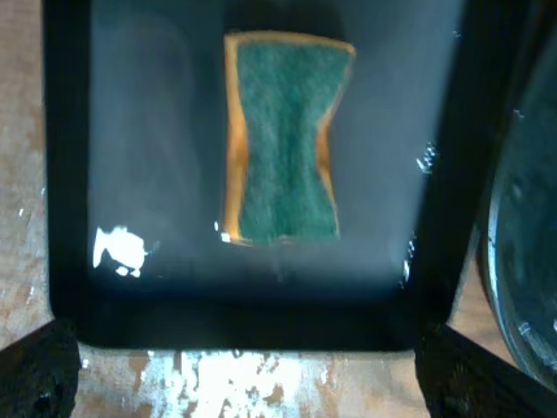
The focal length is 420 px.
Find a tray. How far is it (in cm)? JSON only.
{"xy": [344, 295], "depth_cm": 23.9}
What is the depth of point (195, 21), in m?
0.19
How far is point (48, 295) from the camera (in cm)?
17.5
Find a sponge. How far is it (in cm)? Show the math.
Pixel: (287, 68)
Edges: (288, 239), (289, 33)
Apparent span = √((289 − 288)² + (239 − 33)²) = 206 px
True span ≈ 8.8 cm
Distance = focal length × true span / apparent span = 420 × 8.8 / 206 = 17.9 cm
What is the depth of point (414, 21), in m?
0.20
